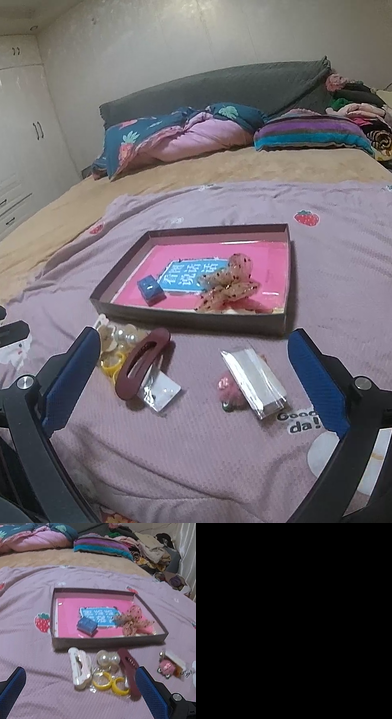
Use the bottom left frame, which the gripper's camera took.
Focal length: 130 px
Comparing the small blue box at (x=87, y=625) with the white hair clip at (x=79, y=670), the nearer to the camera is the white hair clip.
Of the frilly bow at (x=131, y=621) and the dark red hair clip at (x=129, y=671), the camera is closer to the dark red hair clip.
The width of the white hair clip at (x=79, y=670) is 0.035 m.
